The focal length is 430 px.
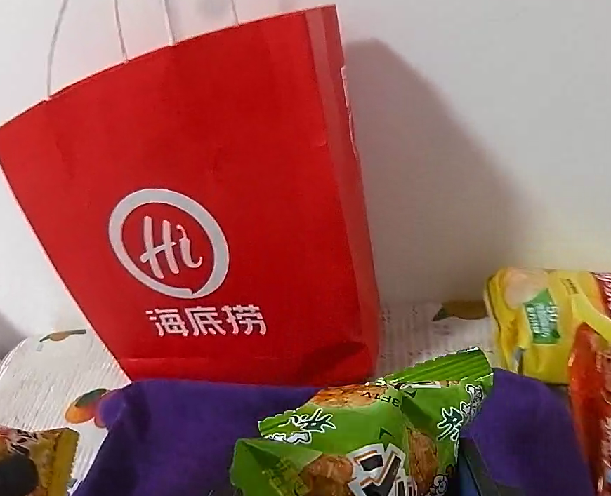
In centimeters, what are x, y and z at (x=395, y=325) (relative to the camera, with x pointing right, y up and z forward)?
(8.2, -7.1, 38.4)

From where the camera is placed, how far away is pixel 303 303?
274 millimetres

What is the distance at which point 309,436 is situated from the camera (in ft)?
0.267

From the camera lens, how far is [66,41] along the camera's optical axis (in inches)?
12.38

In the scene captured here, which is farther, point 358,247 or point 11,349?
point 11,349

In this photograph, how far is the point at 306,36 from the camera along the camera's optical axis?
190mm

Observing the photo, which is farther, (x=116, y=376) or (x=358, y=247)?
(x=116, y=376)

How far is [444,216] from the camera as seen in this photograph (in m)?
0.363

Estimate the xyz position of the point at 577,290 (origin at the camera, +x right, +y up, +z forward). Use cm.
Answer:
(21.0, -2.5, 28.8)

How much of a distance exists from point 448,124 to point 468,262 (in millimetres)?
133

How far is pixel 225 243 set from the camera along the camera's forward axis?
0.255 m

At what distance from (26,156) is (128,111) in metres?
0.090

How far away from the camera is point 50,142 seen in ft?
0.764

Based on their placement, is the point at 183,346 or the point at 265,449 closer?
the point at 265,449

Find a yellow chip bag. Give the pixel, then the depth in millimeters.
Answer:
(569,309), 278 millimeters

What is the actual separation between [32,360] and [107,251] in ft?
1.043

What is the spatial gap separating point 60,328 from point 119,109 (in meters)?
0.399

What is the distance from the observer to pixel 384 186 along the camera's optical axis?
359mm
